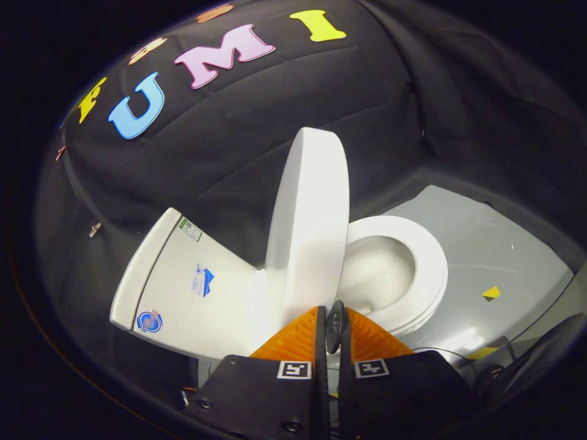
[request] Is the surface at (487,230) nearer to the point the photo was taken from than the surface at (480,323)? (Y/N)
[reply] N
[request] Now find how far the tank @ (178,281) is from the surface at (424,160).
[reply] 117.2 cm
[request] Work out whether the surface at (424,160) or the tank @ (178,281) is the more distant one.
[reply] the surface at (424,160)
[request] What's the difference between how far the surface at (394,171) is and how far the surface at (208,158) is from the camera?
[reply] 14.8 cm
[request] Compute the depth of the surface at (232,212) in camera coordinates.
[reply] 91.8 cm
[request] distance camera the surface at (456,186)
[reply] 77.0 cm
